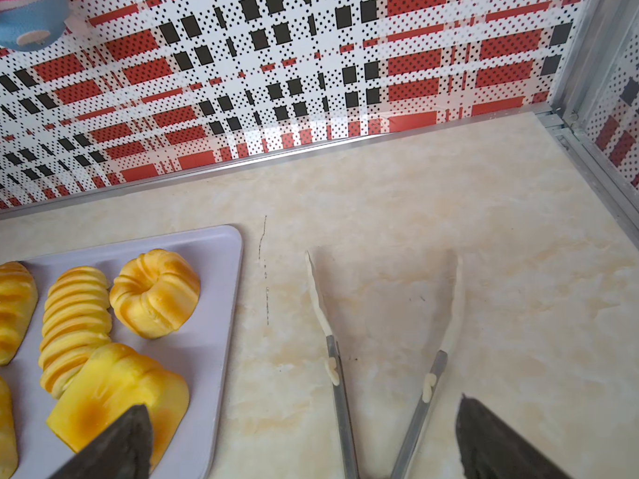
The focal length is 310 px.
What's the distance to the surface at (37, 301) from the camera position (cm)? 40 centimeters
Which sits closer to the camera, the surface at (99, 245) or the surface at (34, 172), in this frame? the surface at (99, 245)
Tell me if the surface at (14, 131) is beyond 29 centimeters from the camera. yes
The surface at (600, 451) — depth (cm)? 22 centimeters
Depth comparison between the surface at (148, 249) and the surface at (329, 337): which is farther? the surface at (148, 249)
